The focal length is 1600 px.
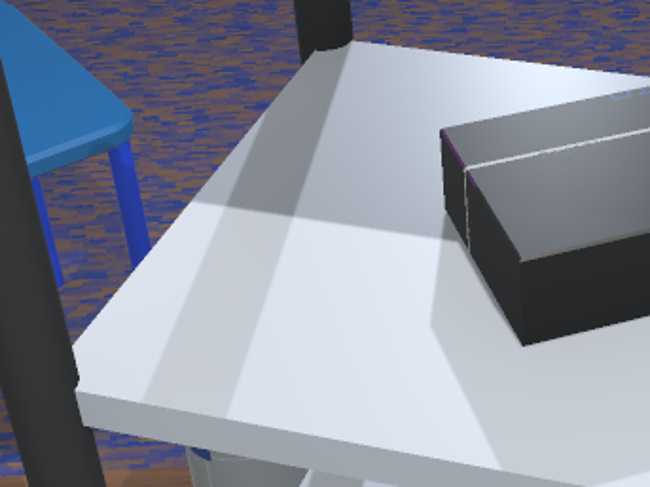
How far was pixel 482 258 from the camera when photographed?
0.474 m

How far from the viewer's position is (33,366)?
0.443 metres

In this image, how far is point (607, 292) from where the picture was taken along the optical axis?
44.6cm

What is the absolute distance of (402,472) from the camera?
425 mm

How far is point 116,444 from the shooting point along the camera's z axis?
2.141 meters

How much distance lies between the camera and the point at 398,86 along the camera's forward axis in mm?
578

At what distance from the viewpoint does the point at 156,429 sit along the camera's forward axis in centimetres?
45.2

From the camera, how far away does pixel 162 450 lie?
212.3 centimetres

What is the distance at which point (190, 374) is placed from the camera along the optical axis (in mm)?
456
